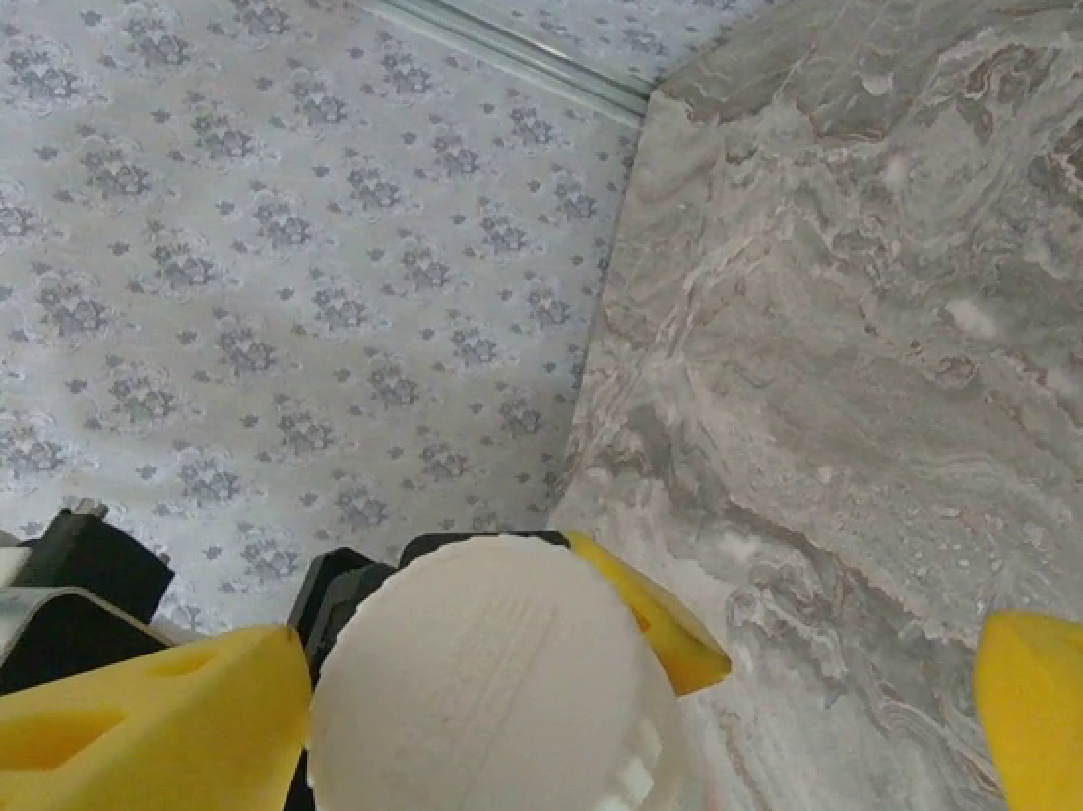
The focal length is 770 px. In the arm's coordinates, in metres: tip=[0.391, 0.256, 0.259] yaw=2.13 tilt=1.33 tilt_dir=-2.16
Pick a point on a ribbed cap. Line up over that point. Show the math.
Ribbed cap: pixel (485, 680)
Going straight down, the gripper lands at: (641, 656)
Offset right in the picture ~ -0.010 m
Offset up in the picture ~ -0.003 m
Picture right, in the arm's axes = (cos(yaw), sin(yaw)) = (cos(2.13), sin(2.13)) = (-0.531, 0.848)
Picture up, in the arm's axes = (-sin(yaw), cos(yaw)) = (-0.848, -0.531)
Move = offset right * picture right + offset up * picture up = -0.010 * (-0.531, 0.848) + (-0.003) * (-0.848, -0.531) = (0.008, -0.007) m
Goal = tip + move = (0.391, 0.256) + (0.008, -0.007) = (0.399, 0.249) m
Distance to move = sqrt(0.008**2 + (-0.007)**2) = 0.011 m
Lined up already (within 0.02 m)? 0.011 < 0.02, so yes
